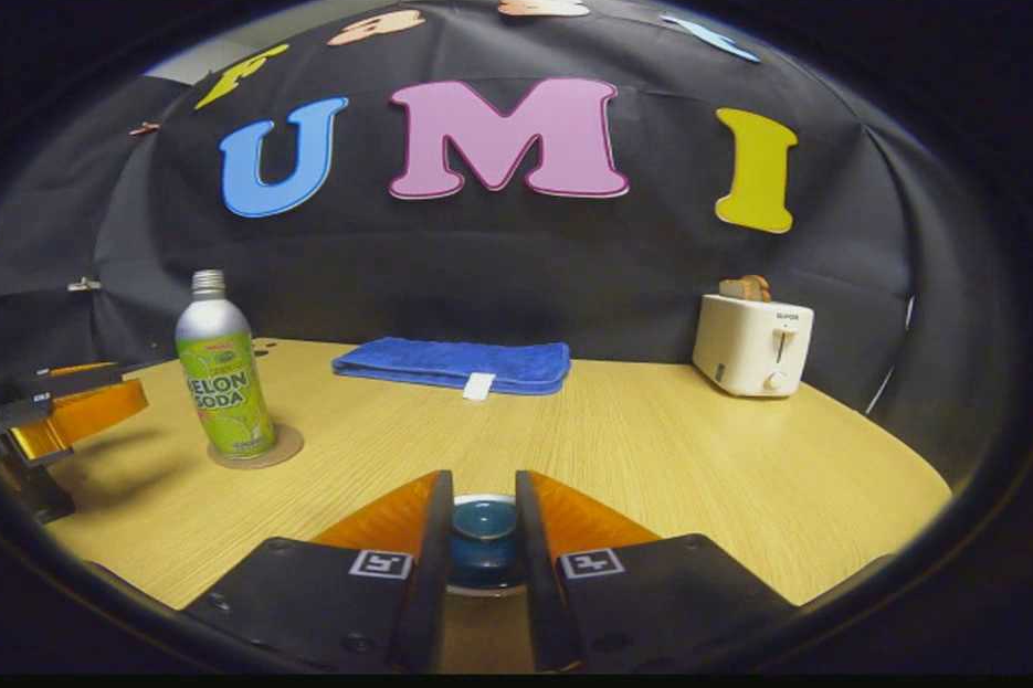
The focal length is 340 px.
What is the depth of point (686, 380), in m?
0.452
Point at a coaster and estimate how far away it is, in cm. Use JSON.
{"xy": [286, 437], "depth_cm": 26.8}
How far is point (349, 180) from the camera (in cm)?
43.3
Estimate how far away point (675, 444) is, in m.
0.273
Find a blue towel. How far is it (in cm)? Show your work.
Location: (394, 360)
Opposite edges: (333, 361), (568, 369)
Size in pixels = √((568 − 333)² + (369 − 361)²) = 235 px
Real size ≈ 34.4 cm
Depth = focal length × real size ÷ size in pixels = 340 × 34.4 ÷ 235 = 49.8 cm
